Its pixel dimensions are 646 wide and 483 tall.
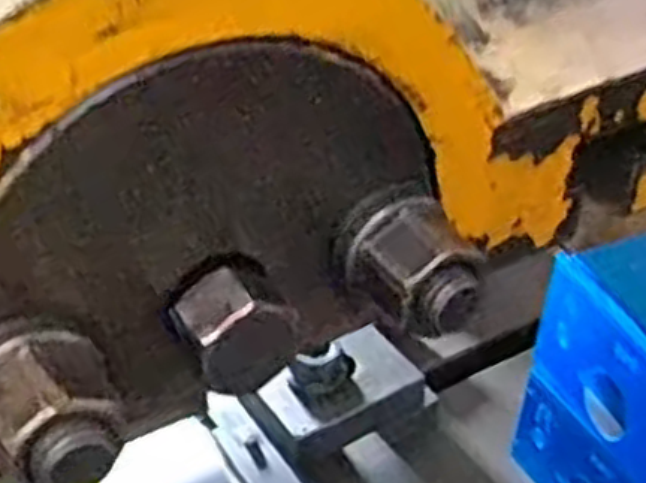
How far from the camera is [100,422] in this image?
0.230m

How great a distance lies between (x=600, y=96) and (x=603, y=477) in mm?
320

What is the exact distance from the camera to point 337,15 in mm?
250

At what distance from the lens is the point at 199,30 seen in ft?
0.759

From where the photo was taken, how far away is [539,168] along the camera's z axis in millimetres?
324

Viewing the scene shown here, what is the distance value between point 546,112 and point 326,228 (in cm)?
8.1

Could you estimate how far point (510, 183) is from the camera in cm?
32.0

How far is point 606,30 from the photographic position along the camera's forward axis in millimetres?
346

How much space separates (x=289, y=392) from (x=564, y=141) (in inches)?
13.24

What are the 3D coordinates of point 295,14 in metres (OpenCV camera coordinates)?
(-0.006, -0.053, 0.243)

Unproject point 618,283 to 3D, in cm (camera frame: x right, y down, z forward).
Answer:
(18.6, 2.7, 63.0)

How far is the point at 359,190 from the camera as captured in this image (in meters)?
0.286

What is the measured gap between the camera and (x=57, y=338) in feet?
0.797

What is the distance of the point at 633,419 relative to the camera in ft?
1.758

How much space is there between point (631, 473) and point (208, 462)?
24.4 cm

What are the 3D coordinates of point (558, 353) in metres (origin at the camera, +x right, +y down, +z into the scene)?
(0.140, 0.067, 0.590)
